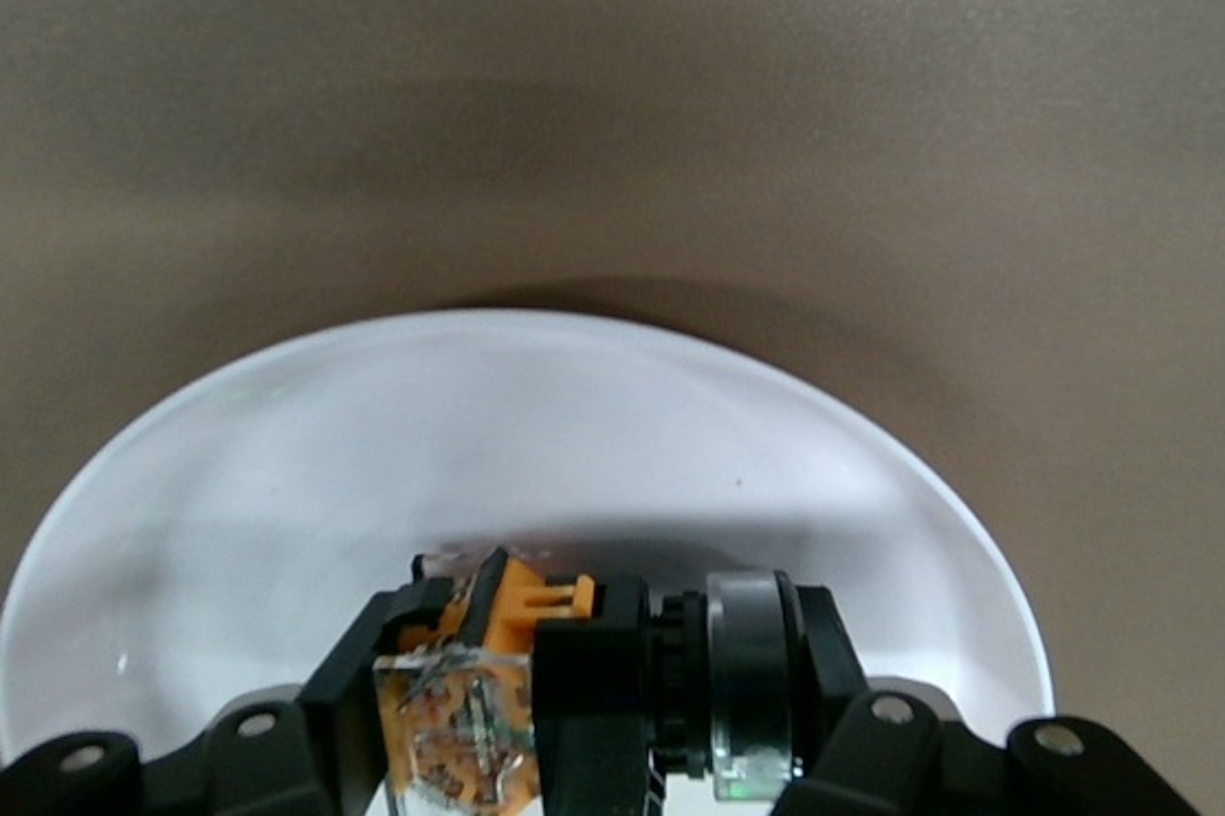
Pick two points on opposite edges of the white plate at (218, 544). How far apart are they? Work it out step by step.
Physical span: about 15.3 cm
Opposite edges: (33, 538), (976, 521)
Span in the image = sqrt((976 - 33)^2 + (538 - 521)^2) = 943 px
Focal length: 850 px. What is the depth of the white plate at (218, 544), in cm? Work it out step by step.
Depth = focal length * physical span / span in the image = 850 * 15.3 / 943 = 13.8 cm
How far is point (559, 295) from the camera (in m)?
0.140
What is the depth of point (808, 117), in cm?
13.0
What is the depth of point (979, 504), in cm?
15.4
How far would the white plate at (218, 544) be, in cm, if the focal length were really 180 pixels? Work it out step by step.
Depth = focal length * physical span / span in the image = 180 * 15.3 / 943 = 2.9 cm
